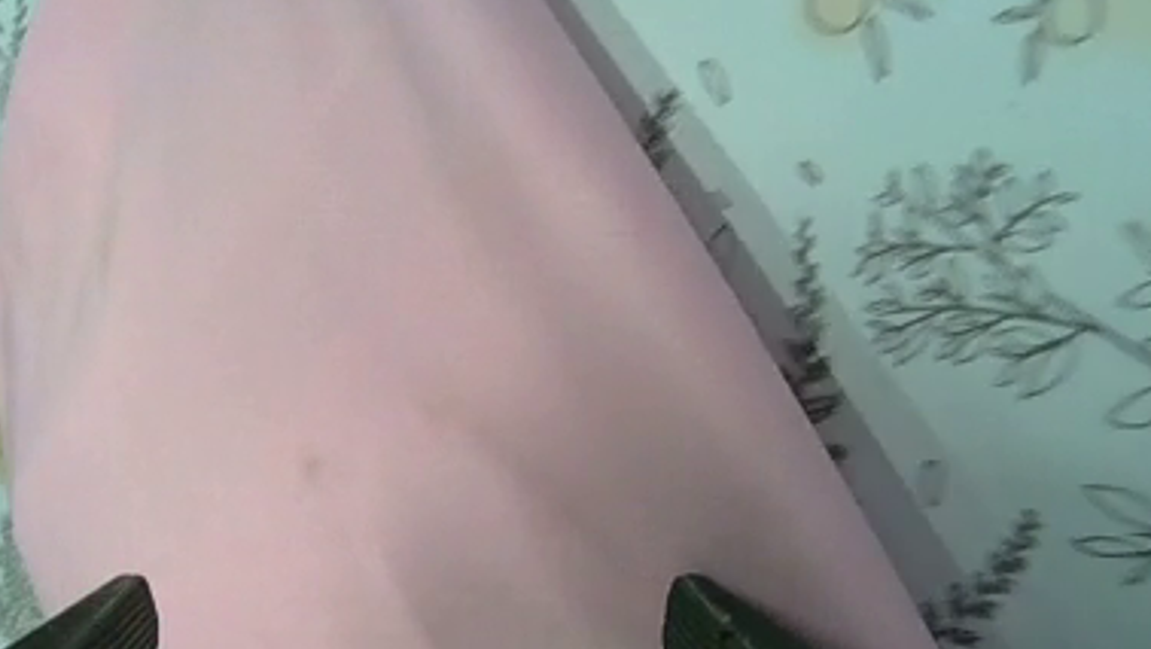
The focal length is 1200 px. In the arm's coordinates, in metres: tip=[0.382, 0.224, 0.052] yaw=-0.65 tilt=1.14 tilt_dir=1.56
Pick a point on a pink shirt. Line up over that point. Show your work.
Pink shirt: at (296, 163)
Going straight down, the gripper lands at: (552, 583)
Offset right in the picture: about -0.059 m
Offset up in the picture: about 0.064 m
Picture right, in the arm's axes = (cos(yaw), sin(yaw)) = (cos(-0.65), sin(-0.65)) = (0.796, -0.605)
Picture up, in the arm's axes = (-sin(yaw), cos(yaw)) = (0.605, 0.796)
Move = offset right * picture right + offset up * picture up = -0.059 * (0.796, -0.605) + 0.064 * (0.605, 0.796) = (-0.008, 0.087) m
Goal = tip + move = (0.382, 0.224) + (-0.008, 0.087) = (0.374, 0.311) m
Distance to move = sqrt((-0.008)^2 + 0.087^2) = 0.087 m
Already lined up (within 0.02 m)? 0.087 >= 0.02, so no
